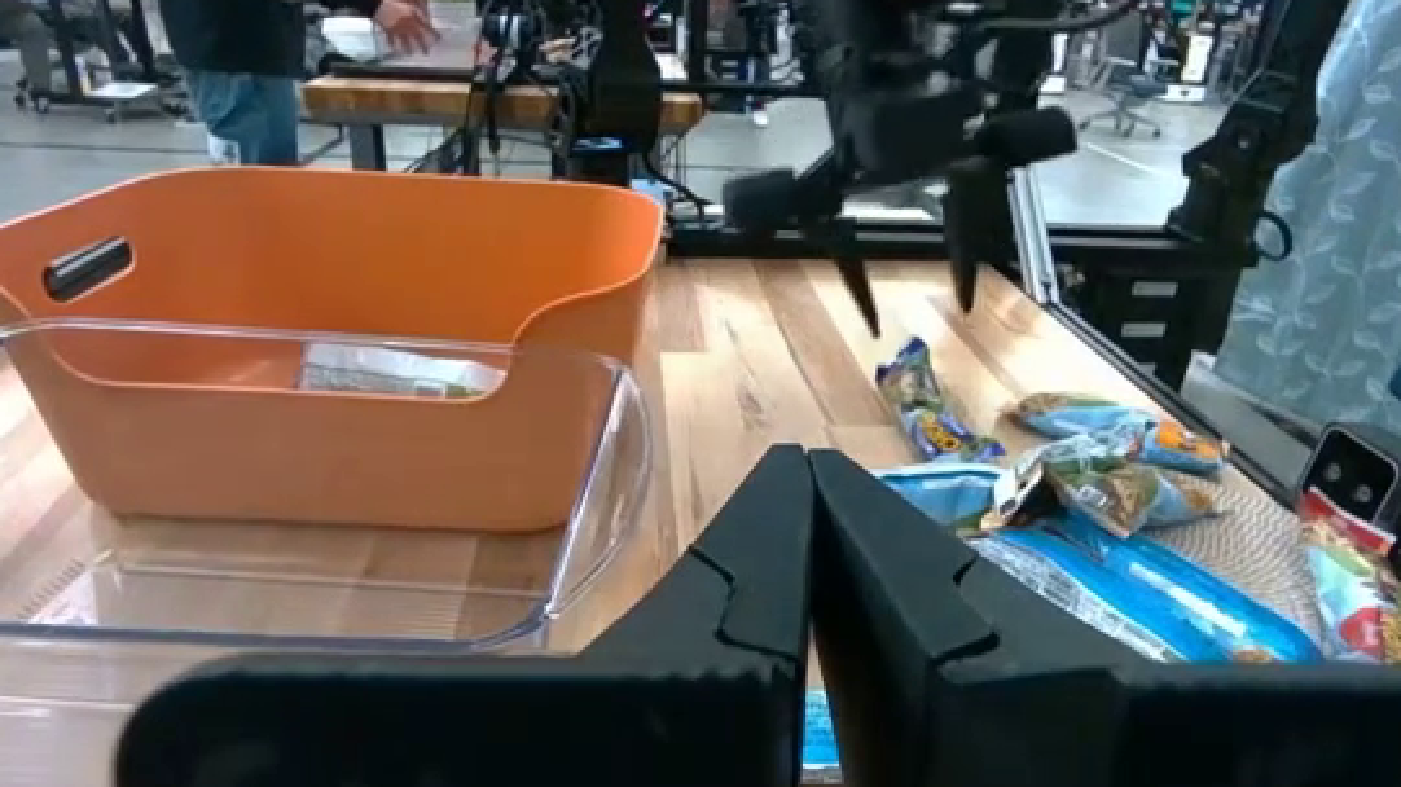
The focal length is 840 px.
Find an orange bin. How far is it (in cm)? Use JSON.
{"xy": [495, 262], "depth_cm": 51.0}
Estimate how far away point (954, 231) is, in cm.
46.4
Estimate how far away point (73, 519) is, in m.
0.37
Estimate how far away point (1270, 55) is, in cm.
68.4
